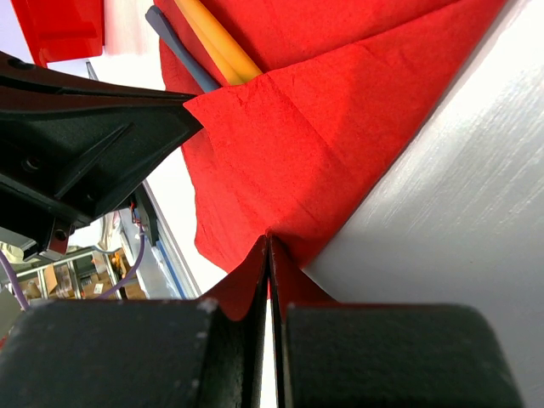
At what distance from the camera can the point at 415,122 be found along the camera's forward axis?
2.95 inches

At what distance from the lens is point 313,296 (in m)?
0.082

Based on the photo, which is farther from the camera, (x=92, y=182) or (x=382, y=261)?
(x=92, y=182)

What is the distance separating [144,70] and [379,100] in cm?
24.9

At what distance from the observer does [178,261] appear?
0.368m

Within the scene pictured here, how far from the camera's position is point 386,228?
94 millimetres

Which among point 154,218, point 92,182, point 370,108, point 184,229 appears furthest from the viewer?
point 154,218

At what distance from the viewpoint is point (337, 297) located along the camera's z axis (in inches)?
4.91

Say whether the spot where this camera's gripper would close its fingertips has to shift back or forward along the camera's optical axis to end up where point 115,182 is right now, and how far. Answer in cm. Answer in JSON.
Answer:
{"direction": "forward", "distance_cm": 2.2}

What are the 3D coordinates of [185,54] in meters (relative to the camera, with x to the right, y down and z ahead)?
(-0.044, -0.075, 0.166)

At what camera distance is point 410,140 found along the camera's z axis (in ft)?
0.259

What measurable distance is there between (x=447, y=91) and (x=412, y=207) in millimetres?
29

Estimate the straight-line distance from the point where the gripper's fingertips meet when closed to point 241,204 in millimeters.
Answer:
23

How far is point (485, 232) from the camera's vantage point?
0.230ft

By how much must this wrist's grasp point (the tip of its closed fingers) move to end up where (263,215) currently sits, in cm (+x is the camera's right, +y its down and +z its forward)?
(-0.1, -1.3, -0.8)

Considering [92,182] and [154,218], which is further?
[154,218]

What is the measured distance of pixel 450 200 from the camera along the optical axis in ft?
0.246

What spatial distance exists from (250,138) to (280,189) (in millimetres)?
22

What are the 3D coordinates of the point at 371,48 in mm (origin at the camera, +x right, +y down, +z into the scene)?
(22, -35, 75)

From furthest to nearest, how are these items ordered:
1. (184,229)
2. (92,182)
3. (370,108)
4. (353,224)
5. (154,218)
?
(154,218), (184,229), (92,182), (353,224), (370,108)

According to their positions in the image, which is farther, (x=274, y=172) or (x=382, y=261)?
(x=274, y=172)

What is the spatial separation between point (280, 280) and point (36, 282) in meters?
4.995

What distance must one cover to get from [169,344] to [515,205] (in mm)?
67

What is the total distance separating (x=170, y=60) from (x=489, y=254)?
19.0cm

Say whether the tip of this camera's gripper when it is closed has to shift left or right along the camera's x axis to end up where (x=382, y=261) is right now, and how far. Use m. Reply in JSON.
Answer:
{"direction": "right", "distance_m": 0.035}

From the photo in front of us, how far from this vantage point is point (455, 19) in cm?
6.1

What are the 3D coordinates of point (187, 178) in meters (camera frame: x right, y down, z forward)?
(-0.065, -0.019, 0.253)
